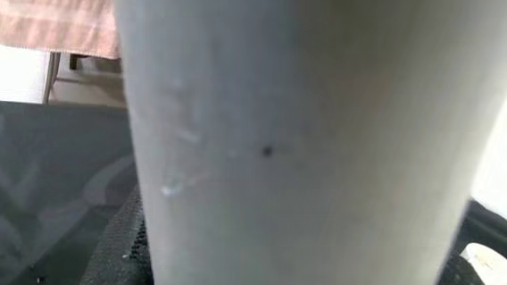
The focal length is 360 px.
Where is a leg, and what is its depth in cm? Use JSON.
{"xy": [293, 109], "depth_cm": 4.7}
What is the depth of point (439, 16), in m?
0.04
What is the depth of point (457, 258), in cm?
6.8
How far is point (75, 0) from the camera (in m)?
0.77
